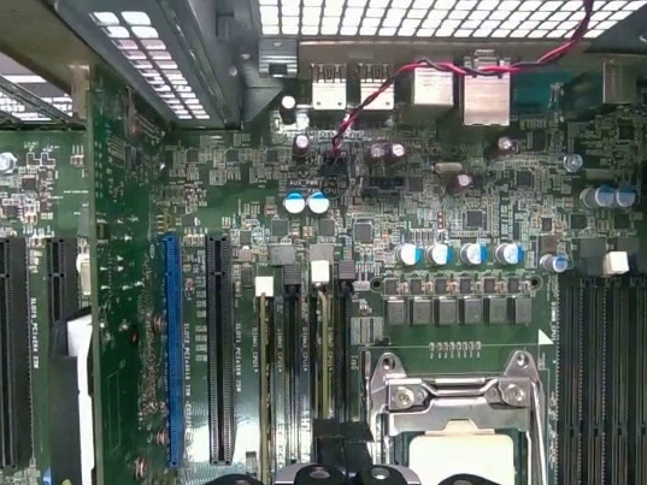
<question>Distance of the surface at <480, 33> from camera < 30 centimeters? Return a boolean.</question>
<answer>True</answer>
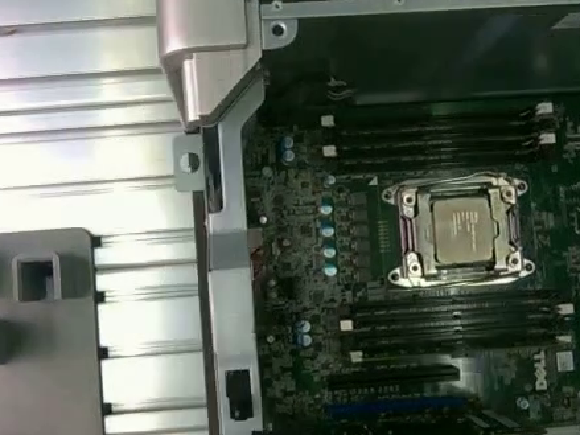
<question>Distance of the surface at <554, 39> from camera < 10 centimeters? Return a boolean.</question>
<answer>False</answer>
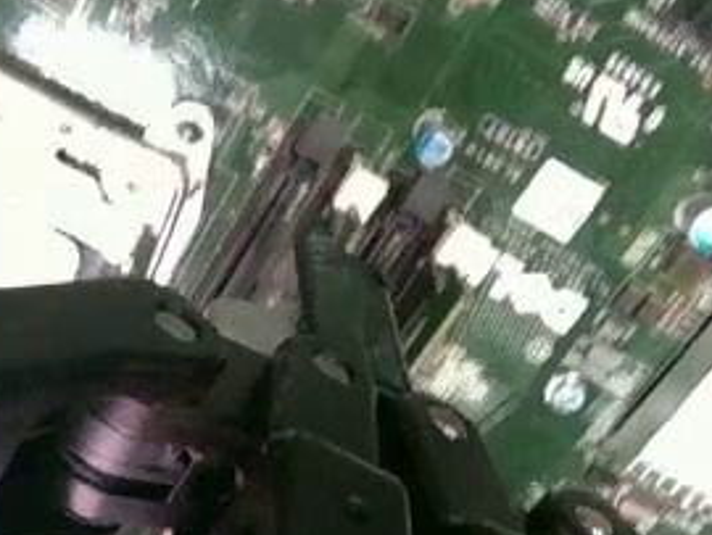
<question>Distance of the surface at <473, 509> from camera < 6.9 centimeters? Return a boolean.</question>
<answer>False</answer>
